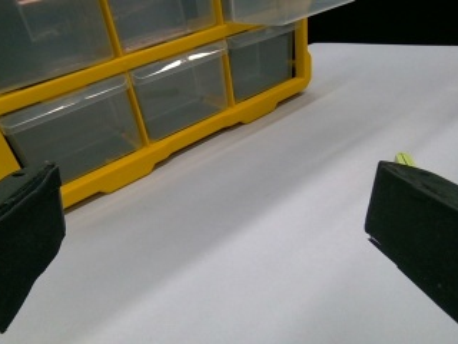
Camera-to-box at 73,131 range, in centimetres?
28.9
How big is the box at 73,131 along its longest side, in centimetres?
11.2
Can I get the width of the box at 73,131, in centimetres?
7.5
